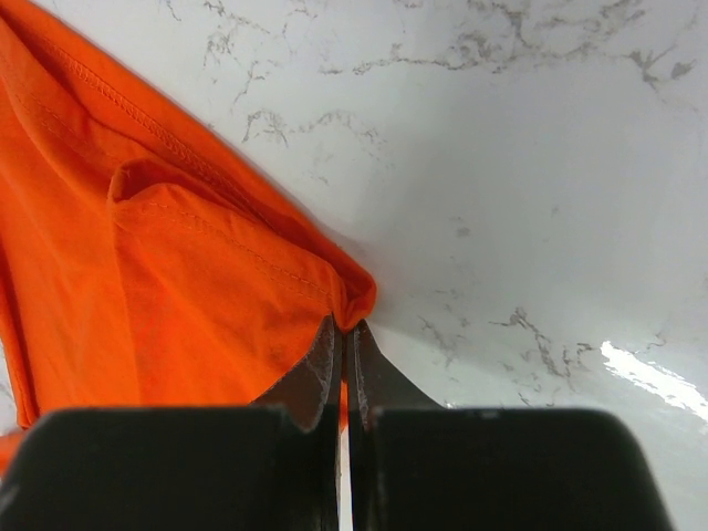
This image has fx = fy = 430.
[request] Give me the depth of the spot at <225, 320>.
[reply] Roughly 0.187m.
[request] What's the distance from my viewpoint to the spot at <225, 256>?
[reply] Somewhere near 0.175m.
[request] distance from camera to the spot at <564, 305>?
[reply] Looks like 0.119m.
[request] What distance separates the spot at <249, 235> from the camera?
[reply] Somewhere near 0.166m.
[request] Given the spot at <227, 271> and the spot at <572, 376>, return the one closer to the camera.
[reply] The nearer one is the spot at <572, 376>.
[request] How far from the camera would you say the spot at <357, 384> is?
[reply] Its depth is about 0.089m.
